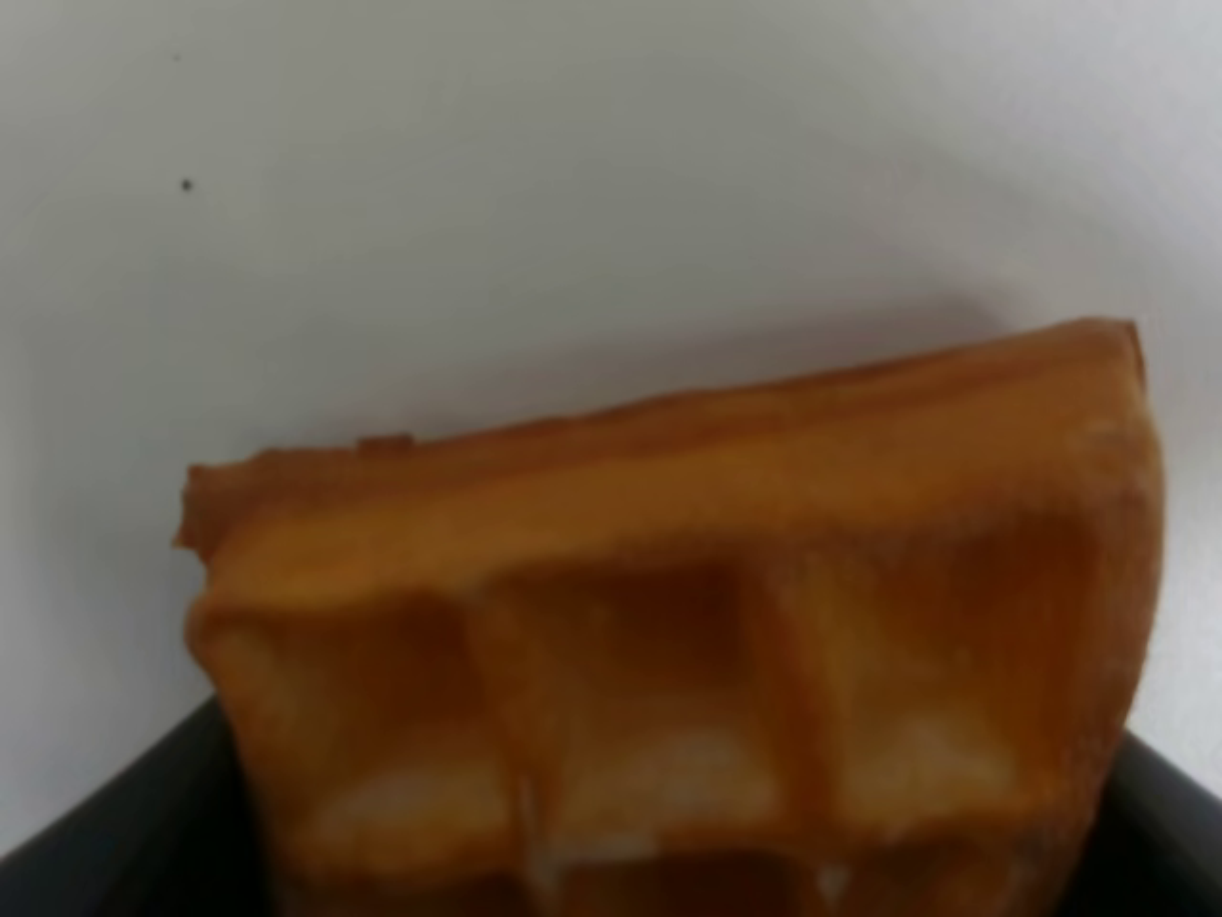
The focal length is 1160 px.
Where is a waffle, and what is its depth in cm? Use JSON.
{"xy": [688, 629], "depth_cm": 8.8}
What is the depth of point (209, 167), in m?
0.108
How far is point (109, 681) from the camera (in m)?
0.124
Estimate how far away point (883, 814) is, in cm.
8.8
